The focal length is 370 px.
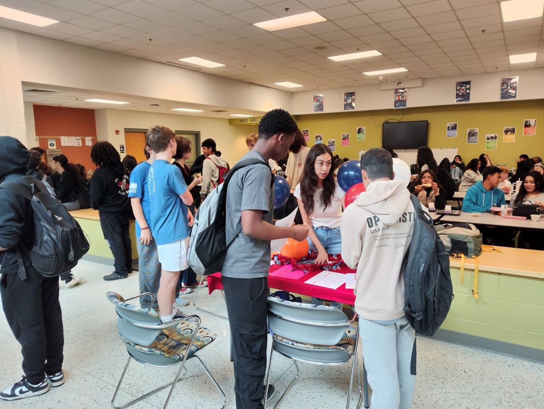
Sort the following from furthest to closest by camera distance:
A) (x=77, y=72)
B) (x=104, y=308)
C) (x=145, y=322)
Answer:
1. (x=77, y=72)
2. (x=104, y=308)
3. (x=145, y=322)

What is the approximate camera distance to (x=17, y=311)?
2.19 m

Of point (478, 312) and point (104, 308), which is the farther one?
point (104, 308)

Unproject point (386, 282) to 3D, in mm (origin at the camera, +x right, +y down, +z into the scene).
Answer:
(502, 339, 1593)

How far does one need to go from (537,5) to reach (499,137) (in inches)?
229

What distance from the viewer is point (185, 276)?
13.5 ft

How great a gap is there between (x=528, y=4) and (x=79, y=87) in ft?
22.2

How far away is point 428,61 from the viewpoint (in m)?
7.74

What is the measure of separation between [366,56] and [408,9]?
2475 millimetres

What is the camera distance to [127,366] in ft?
7.10

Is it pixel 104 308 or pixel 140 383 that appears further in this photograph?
pixel 104 308

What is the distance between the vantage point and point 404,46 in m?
6.61

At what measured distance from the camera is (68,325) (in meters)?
3.31

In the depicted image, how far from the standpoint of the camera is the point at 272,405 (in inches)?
85.9

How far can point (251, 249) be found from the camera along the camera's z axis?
168cm

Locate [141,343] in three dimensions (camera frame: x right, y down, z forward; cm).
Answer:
(-70, 74, 197)

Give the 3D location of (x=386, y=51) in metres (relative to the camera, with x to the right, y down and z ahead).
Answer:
(2.19, -2.91, 6.94)

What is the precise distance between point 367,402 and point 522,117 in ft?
33.1

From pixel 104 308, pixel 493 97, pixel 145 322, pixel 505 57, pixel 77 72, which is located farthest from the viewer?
pixel 493 97

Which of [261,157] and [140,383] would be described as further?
[140,383]

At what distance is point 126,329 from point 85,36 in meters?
5.34

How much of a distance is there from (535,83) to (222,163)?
813 centimetres

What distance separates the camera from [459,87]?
372 inches
